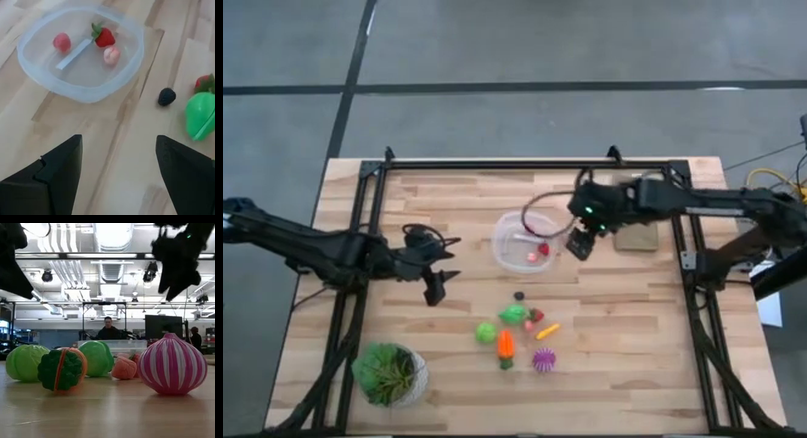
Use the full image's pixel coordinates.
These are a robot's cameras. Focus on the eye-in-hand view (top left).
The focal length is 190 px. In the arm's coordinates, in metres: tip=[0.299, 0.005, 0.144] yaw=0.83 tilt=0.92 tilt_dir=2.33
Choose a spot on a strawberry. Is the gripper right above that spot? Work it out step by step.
Strawberry: at (104, 36)
Spot straight below the gripper: (101, 190)
Offset right in the image ≈ 0.002 m
Offset up in the image ≈ 0.226 m
Image right, in the arm's axes = (cos(yaw), sin(yaw)) = (cos(0.83), sin(0.83)) = (0.675, 0.738)
Image up, in the arm's axes = (-sin(yaw), cos(yaw)) = (-0.738, 0.675)
Move = offset right × image right + offset up × image up = 0.002 × (0.675, 0.738) + 0.226 × (-0.738, 0.675) = (-0.165, 0.154) m
Target = tip + move = (0.299, 0.005) + (-0.165, 0.154) = (0.134, 0.159) m
Length of the move = √((-0.165)² + 0.154²) = 0.226 m
Lined up (within 0.02 m)? 0.226 ≥ 0.02, so no
